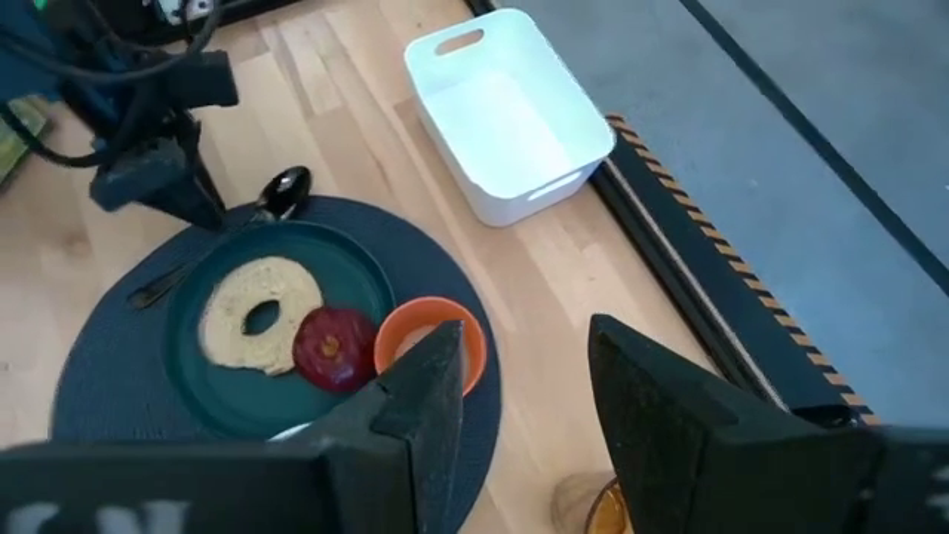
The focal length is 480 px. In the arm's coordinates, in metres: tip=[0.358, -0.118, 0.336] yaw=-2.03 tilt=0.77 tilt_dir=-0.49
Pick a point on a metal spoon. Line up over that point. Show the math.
Metal spoon: at (283, 189)
Spot straight below the gripper: (474, 439)
Offset right in the image ≈ -0.187 m
Offset up in the image ≈ 0.225 m
Image right, in the arm's axes = (cos(yaw), sin(yaw)) = (cos(-2.03), sin(-2.03)) = (-0.443, -0.896)
Image up, in the arm's axes = (-sin(yaw), cos(yaw)) = (0.896, -0.443)
Move = offset right × image right + offset up × image up = -0.187 × (-0.443, -0.896) + 0.225 × (0.896, -0.443) = (0.284, 0.068) m
New position = tip + move = (0.358, -0.118) + (0.284, 0.068) = (0.642, -0.050) m
Distance to move = √(0.284² + 0.068²) = 0.292 m
Already lined up (within 0.02 m)? 0.292 ≥ 0.02, so no
